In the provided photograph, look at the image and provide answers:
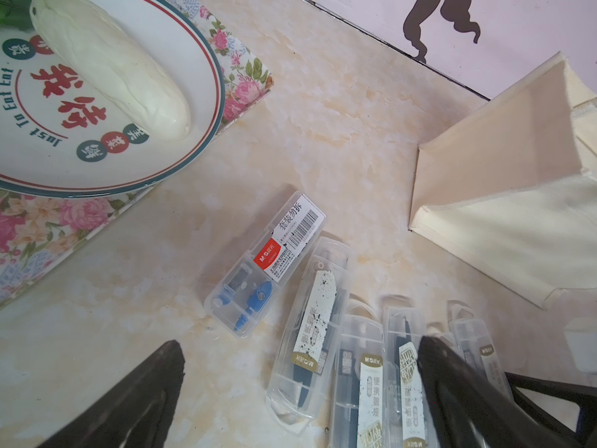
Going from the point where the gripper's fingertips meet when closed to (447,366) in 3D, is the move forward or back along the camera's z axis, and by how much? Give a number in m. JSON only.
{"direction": "back", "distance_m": 0.017}

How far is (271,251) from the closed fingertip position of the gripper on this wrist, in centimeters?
11.6

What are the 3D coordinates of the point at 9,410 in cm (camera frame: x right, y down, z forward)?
(-16.2, 9.7, 14.3)

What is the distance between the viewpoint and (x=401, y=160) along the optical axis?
1.068 ft

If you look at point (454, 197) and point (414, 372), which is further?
point (454, 197)

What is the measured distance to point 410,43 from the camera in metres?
0.426

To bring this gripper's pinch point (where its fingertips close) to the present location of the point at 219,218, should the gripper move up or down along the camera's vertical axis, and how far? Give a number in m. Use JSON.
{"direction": "up", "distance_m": 0.052}

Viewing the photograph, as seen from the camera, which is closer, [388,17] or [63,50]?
[63,50]

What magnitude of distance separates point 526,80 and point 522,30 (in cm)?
29.1

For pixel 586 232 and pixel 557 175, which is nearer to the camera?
pixel 557 175

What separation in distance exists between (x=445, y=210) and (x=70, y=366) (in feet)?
1.069

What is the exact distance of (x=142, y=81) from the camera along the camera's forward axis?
17.1 centimetres

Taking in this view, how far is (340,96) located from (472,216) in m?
0.202

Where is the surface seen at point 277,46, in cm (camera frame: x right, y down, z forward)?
(-2.6, -20.6, 30.2)

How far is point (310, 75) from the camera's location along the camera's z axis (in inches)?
12.17

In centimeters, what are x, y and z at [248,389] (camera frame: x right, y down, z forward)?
(-3.7, 11.5, 18.9)

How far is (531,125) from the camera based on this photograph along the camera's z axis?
212 millimetres

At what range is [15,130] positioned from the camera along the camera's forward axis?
17.0 cm

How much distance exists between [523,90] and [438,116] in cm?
15.6

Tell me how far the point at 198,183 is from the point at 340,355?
0.185 metres

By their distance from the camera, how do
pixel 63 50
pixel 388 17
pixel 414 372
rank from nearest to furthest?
1. pixel 63 50
2. pixel 414 372
3. pixel 388 17

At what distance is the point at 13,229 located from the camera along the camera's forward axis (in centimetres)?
16.2

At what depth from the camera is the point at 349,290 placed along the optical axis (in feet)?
0.763

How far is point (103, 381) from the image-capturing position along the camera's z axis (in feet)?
0.527

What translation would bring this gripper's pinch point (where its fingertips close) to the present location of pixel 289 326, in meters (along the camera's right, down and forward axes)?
(-0.007, 0.028, 0.102)

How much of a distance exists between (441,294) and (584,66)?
527mm

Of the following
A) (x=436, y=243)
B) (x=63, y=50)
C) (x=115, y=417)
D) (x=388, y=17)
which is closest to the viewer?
(x=115, y=417)
